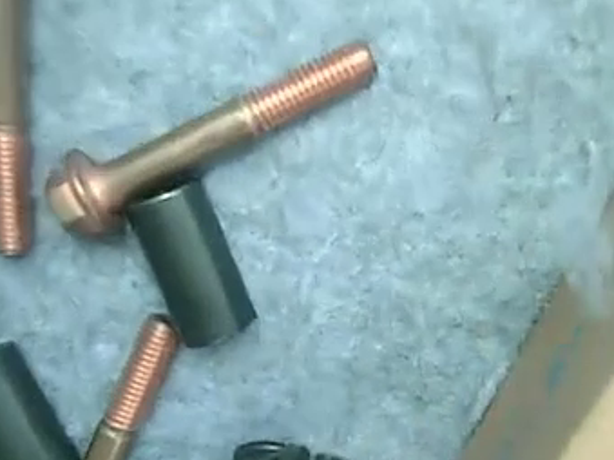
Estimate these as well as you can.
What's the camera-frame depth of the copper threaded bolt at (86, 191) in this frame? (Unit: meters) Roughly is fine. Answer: About 0.17 meters.
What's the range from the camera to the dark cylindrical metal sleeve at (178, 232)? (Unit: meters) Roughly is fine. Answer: Around 0.17 meters.
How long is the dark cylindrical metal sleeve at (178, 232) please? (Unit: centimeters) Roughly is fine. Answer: About 3 centimeters.
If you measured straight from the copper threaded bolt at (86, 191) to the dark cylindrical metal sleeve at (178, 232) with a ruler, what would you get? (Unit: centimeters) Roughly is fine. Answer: 2 centimeters or so.
